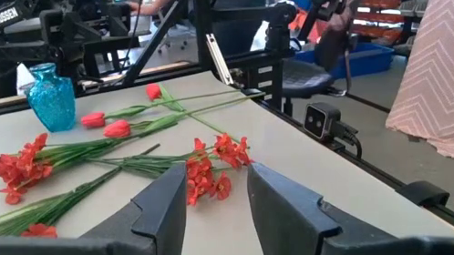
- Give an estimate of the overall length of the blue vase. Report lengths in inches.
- 5.2 inches.
